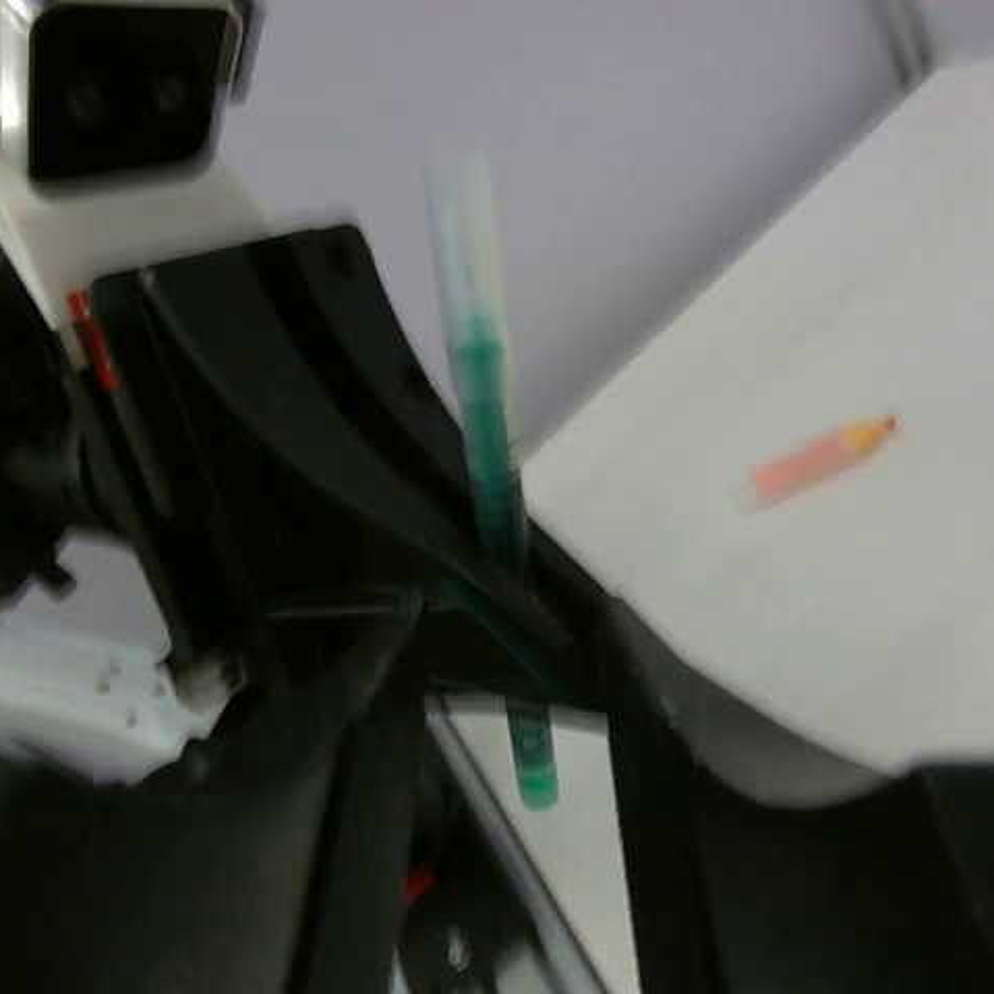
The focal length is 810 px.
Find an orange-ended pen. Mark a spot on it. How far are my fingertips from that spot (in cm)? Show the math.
Where the fingertips would meet: pixel (509, 612), depth ~ 14.9 cm
Orange-ended pen: pixel (852, 444), depth ~ 46.8 cm
Ahead = object depth - fingertip depth = 46.8 - 14.9 = 31.9 cm
Right of the fingertips ~ 19.4 cm
Down from the fingertips ~ -5.3 cm
Total distance = sqrt(ahead**2 + right**2 + down**2) = sqrt(31.9**2 + 19.4**2 + (-5.3)**2) = 37.7 cm
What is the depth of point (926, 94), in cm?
72.3
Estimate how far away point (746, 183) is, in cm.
77.5
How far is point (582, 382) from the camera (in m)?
0.77
